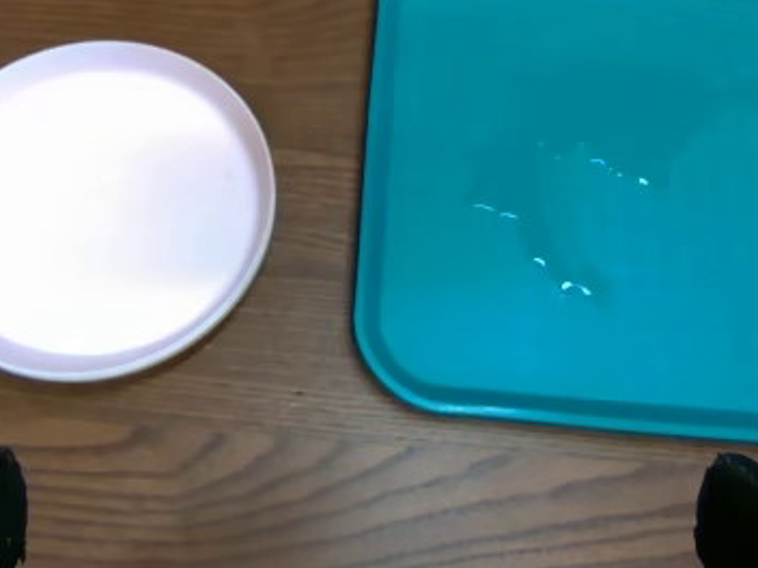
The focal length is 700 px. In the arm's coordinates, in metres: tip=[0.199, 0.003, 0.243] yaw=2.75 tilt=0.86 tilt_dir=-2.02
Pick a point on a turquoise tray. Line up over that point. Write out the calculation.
Turquoise tray: at (707, 158)
Spot straight below the gripper: (320, 519)
Error right in the image ≈ 0.222 m
Error up in the image ≈ 0.200 m
Image right, in the arm's axes = (cos(yaw), sin(yaw)) = (cos(2.75), sin(2.75)) = (-0.924, 0.382)
Image up, in the arm's axes = (-sin(yaw), cos(yaw)) = (-0.382, -0.924)
Move = error right × image right + error up × image up = 0.222 × (-0.924, 0.382) + 0.200 × (-0.382, -0.924) = (-0.282, -0.100) m
New position = tip + move = (0.199, 0.003) + (-0.282, -0.100) = (-0.083, -0.097) m
Length of the move = √((-0.282)² + (-0.100)²) = 0.299 m
Lined up to begin with (within 0.02 m)? 0.299 ≥ 0.02, so no
